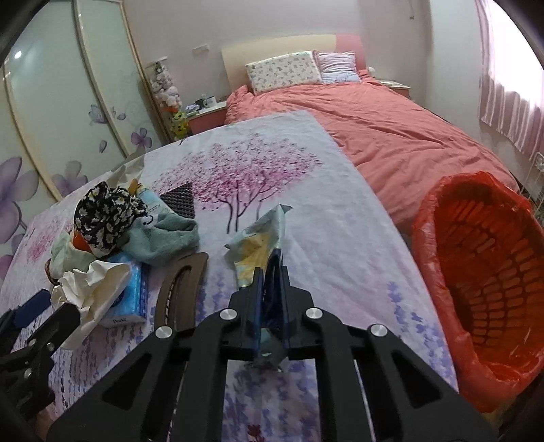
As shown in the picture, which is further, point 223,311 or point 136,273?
point 136,273

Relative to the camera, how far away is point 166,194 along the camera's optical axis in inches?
10.05

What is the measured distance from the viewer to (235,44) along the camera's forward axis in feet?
4.82

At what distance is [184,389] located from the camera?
0.04 meters

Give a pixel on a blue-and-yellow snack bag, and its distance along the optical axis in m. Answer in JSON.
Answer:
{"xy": [258, 238], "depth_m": 0.153}

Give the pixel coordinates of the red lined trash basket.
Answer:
(483,272)

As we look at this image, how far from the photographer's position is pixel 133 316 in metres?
0.13

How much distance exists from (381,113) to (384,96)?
443 millimetres

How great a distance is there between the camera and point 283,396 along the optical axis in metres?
0.09

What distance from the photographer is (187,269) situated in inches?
5.80

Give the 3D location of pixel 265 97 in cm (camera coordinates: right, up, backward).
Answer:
(-5.5, 100.3, -147.4)

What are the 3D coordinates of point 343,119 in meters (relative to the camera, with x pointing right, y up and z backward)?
(0.374, 0.540, -0.964)

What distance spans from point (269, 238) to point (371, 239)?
79 millimetres

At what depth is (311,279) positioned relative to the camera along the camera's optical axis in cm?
14.0

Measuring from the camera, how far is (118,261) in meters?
0.16

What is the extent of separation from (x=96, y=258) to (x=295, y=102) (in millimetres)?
1442

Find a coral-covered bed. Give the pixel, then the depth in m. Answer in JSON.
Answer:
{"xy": [391, 129], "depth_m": 0.819}

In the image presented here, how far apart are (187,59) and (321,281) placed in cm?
235.1

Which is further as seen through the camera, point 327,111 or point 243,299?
point 327,111

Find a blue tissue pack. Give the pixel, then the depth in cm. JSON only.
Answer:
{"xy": [133, 292], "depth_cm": 13.4}

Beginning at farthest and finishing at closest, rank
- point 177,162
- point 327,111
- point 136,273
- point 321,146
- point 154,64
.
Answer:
point 154,64 → point 327,111 → point 177,162 → point 321,146 → point 136,273

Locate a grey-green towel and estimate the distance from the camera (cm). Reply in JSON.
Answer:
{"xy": [163, 238], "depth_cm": 16.3}
